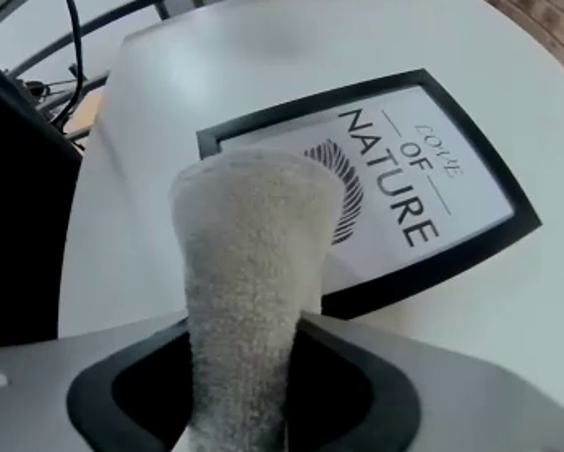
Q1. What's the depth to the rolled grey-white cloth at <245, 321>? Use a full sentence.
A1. The rolled grey-white cloth at <245, 321> is at a depth of 3.1 in.

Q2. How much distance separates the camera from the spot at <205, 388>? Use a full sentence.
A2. The depth of the spot at <205, 388> is 3.0 in.

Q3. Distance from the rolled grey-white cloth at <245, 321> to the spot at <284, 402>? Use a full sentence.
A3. The segment joining the spot at <284, 402> and the rolled grey-white cloth at <245, 321> has a length of 1.4 in.

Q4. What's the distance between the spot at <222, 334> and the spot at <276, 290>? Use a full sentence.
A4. Measured in 3D, the distance from the spot at <222, 334> to the spot at <276, 290> is 0.9 in.

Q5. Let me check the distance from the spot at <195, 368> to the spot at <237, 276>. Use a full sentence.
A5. The real-world distance between the spot at <195, 368> and the spot at <237, 276> is approximately 1.4 in.

